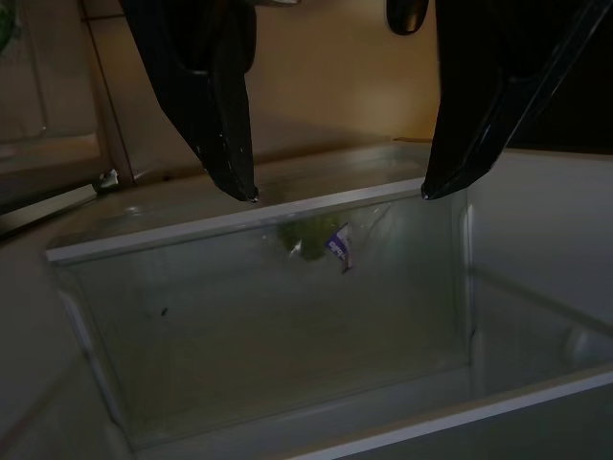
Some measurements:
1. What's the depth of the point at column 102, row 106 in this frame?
Estimated at 0.627 metres.
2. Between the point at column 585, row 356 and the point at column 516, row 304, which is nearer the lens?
The point at column 585, row 356 is nearer.
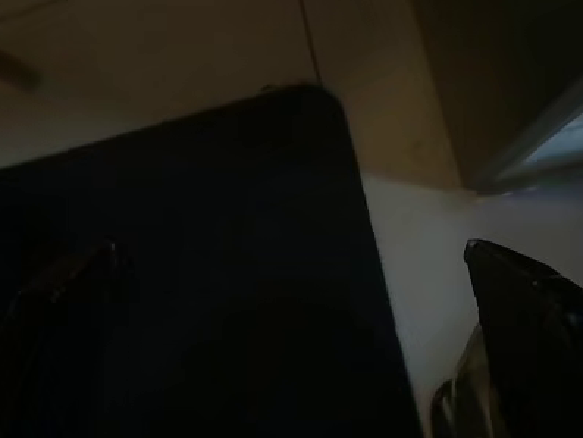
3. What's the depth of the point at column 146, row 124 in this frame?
Estimated at 0.622 metres.
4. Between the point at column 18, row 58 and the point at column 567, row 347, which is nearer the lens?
The point at column 567, row 347 is nearer.
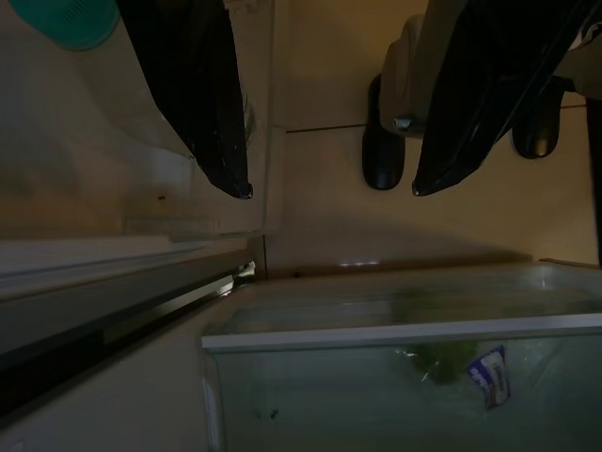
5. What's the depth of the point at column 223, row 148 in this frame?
Estimated at 0.087 metres.
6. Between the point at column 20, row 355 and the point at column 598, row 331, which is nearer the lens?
The point at column 20, row 355 is nearer.
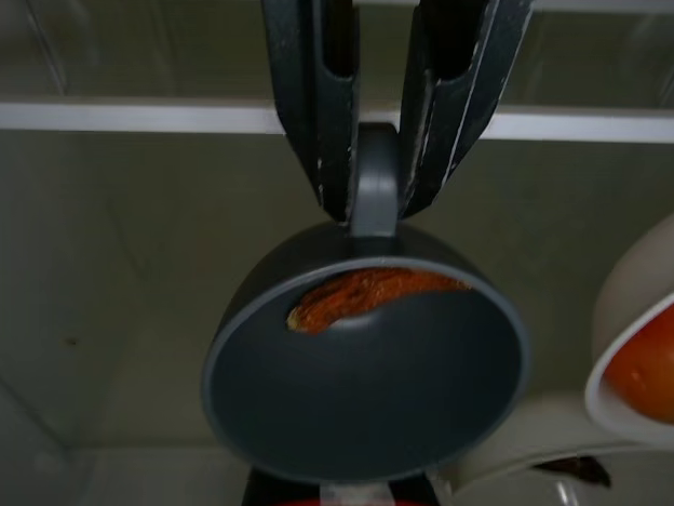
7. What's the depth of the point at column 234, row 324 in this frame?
Estimated at 0.114 metres.
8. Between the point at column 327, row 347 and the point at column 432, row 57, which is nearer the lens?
The point at column 432, row 57 is nearer.
